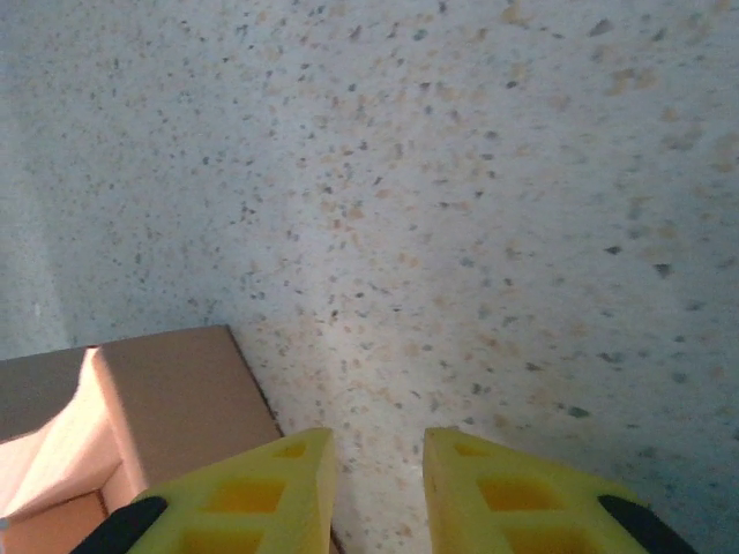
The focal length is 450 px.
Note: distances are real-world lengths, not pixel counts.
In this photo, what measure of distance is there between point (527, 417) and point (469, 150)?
0.191 feet

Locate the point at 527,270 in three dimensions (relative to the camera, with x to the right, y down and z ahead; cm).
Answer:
(3.2, -0.2, 9.3)

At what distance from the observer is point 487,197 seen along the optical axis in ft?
0.32

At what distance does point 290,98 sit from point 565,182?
82 mm

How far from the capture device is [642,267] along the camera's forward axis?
3.15 inches

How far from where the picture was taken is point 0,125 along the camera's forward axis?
0.29 m

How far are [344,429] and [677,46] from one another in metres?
0.11

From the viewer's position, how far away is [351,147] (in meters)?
0.12

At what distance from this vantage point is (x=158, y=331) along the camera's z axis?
0.18m

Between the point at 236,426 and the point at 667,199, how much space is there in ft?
0.40

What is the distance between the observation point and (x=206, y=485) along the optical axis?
67 mm

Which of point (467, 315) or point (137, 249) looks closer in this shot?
point (467, 315)

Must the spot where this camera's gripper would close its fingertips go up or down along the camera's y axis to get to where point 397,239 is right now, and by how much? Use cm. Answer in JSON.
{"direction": "up", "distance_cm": 4.5}

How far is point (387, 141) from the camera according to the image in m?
0.11

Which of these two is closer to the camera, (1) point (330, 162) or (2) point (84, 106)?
(1) point (330, 162)

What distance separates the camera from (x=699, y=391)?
0.08 metres

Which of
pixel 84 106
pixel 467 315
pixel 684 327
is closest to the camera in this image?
pixel 684 327

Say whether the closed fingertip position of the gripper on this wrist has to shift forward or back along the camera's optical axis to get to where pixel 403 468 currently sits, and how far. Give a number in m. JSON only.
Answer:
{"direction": "forward", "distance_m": 0.022}

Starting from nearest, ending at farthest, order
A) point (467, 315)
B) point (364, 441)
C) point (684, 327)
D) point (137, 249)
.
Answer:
point (684, 327)
point (467, 315)
point (364, 441)
point (137, 249)

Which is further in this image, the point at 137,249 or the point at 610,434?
the point at 137,249

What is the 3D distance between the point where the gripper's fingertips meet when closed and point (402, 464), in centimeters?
2.6

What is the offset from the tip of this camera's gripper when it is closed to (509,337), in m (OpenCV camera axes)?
(0.028, -0.023, 0.003)

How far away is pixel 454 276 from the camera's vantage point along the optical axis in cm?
10.3

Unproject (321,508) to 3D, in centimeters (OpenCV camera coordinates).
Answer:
(-0.8, 3.8, 7.6)

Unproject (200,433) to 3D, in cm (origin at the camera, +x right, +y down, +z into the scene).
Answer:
(-4.8, 4.3, 12.6)

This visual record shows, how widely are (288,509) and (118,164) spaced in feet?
0.62

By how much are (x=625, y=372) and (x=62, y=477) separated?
20.9 centimetres
